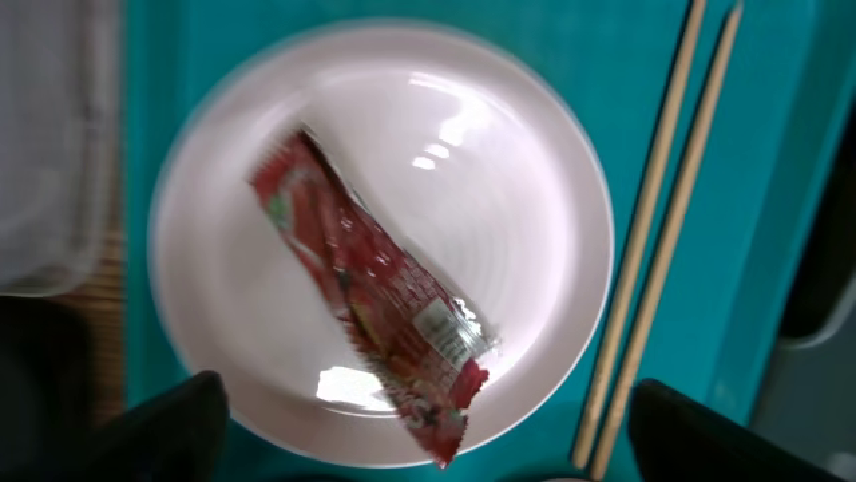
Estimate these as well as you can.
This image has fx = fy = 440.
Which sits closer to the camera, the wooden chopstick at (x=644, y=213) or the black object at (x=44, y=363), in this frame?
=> the black object
